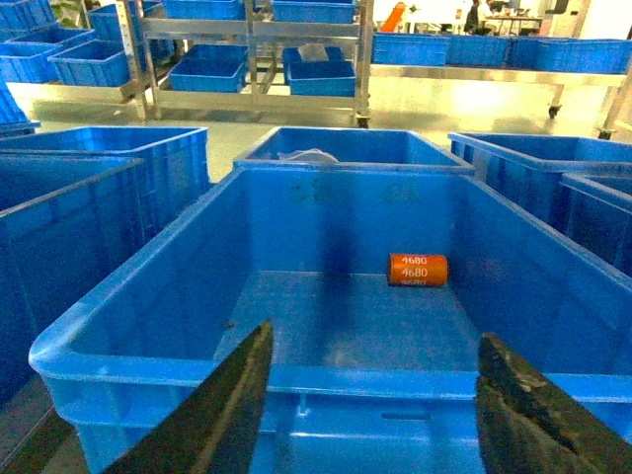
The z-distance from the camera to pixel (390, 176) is five hundred fifty millimetres.
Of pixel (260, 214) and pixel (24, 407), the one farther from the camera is pixel (260, 214).
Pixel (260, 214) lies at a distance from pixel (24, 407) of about three hundred forty millimetres.
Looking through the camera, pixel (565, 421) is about sixty-eight millimetres away.
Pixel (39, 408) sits three hundred twenty-six millimetres from the camera.
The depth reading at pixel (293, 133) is nine hundred ninety-eight millimetres.
